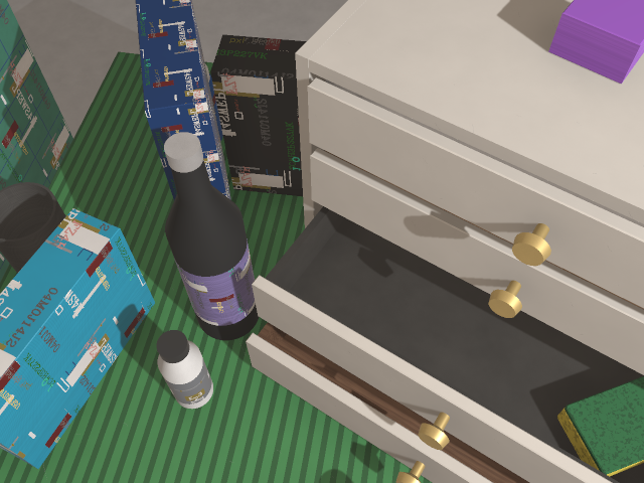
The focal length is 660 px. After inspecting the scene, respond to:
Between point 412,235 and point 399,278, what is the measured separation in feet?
0.369

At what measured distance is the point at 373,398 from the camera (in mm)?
718

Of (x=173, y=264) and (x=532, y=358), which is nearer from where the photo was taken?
(x=532, y=358)

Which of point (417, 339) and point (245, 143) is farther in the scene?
point (245, 143)

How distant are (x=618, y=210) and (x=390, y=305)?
0.925 feet

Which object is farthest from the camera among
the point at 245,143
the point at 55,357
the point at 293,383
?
the point at 245,143

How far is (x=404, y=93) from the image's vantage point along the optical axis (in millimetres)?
501

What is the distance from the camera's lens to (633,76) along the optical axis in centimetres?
50.9

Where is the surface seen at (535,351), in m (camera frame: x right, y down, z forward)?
(0.214, 0.110, 0.655)

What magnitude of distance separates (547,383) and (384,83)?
0.338 metres

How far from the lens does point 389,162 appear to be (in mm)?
539

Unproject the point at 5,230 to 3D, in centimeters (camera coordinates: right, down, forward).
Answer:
(-38.8, -1.3, 80.3)

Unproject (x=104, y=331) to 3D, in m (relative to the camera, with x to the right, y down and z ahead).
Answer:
(-0.237, 0.098, 0.715)

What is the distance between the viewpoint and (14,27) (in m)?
1.049

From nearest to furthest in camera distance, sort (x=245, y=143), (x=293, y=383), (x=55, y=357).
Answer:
(x=55, y=357) → (x=293, y=383) → (x=245, y=143)

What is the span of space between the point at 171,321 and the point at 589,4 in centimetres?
55.6

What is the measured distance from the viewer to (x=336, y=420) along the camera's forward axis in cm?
70.4

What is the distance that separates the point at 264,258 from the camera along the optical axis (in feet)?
2.748

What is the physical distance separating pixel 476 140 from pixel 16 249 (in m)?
0.538

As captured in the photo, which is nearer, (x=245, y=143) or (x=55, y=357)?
(x=55, y=357)

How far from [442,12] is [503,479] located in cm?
46.0

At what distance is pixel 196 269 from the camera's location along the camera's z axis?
639 mm

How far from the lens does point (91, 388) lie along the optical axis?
73.5 cm
